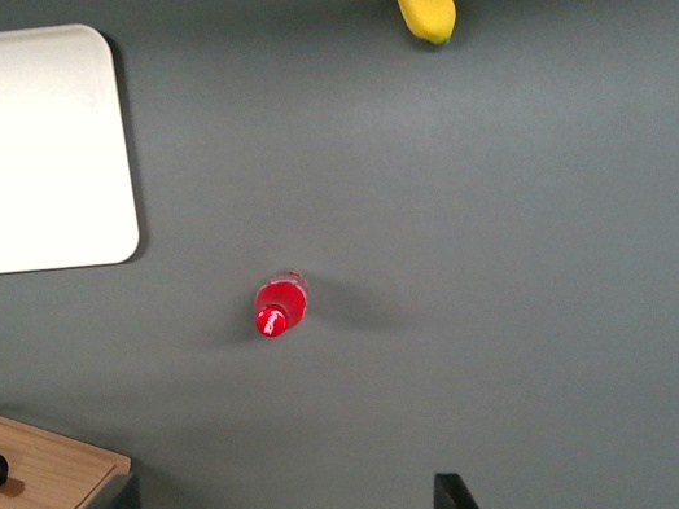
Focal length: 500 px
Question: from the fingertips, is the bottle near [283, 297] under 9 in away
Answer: nope

